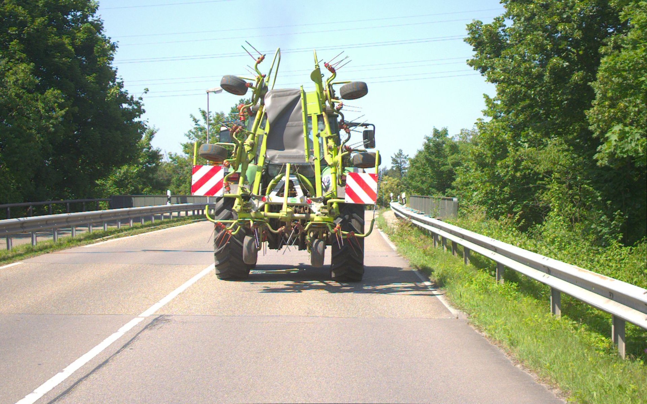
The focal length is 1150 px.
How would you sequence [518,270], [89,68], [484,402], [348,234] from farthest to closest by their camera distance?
[89,68]
[348,234]
[518,270]
[484,402]

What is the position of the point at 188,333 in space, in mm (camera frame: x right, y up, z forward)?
(-1348, -1366, 11717)

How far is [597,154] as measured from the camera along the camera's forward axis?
26332 millimetres

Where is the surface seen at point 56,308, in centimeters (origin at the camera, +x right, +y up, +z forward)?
(-318, -132, 1386)

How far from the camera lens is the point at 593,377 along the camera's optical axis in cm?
852

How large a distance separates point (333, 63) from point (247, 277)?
3.55 metres

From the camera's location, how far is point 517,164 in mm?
35919

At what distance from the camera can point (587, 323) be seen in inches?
482

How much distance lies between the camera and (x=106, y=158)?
53.8 metres

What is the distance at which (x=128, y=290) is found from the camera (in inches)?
634

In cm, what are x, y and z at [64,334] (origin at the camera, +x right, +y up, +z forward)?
(-255, -135, 1148)

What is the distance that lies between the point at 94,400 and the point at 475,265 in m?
12.4

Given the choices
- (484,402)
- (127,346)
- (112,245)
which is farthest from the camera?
(112,245)

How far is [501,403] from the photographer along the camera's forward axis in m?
8.16

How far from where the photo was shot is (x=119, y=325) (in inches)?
482

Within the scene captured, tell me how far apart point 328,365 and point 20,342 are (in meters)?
3.09

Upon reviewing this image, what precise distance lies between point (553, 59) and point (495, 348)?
17333mm

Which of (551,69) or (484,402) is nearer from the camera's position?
(484,402)

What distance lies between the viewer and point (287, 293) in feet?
52.9

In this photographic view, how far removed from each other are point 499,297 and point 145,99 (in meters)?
37.9

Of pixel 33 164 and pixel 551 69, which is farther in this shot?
pixel 33 164

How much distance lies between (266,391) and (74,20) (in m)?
42.3

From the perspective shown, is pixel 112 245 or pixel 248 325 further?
pixel 112 245
